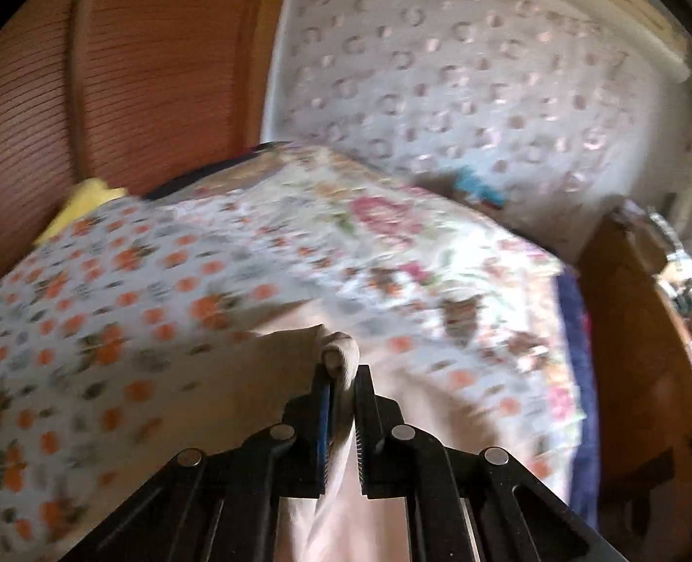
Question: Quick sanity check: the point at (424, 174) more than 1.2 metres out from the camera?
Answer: Yes

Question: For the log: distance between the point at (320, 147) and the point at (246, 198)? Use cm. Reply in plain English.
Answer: Measured point to point, the point at (320, 147) and the point at (246, 198) are 61.9 centimetres apart.

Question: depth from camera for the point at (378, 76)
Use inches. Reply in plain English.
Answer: The point at (378, 76) is at a depth of 60.8 inches.

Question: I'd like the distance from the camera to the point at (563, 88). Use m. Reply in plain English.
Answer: Seen from the camera, the point at (563, 88) lies at a depth of 1.119 metres.

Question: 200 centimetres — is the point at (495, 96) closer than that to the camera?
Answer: Yes

